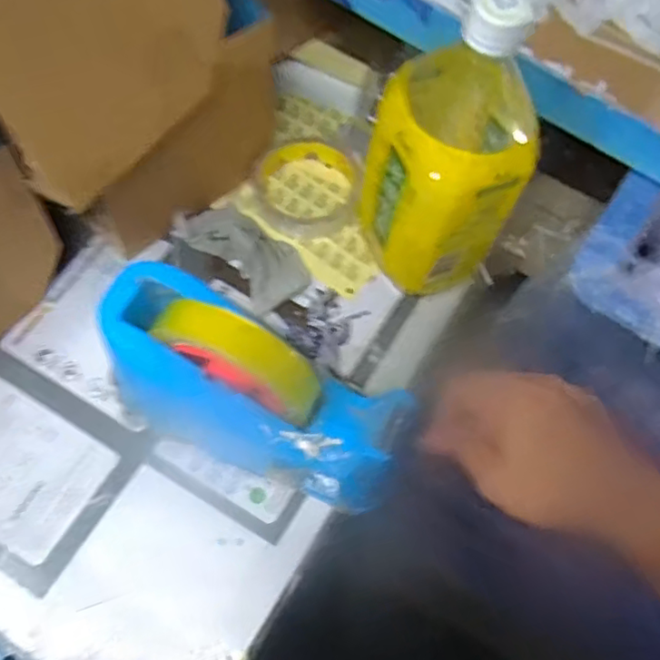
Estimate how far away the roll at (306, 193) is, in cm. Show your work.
Opposite edges: (254, 185), (358, 185)
Actual size: about 8.5 cm
Size in pixels = 358 - 254 = 104 px
Focal length: about 590 px
Depth = focal length * actual size / size in pixels = 590 * 8.5 / 104 = 48.2 cm
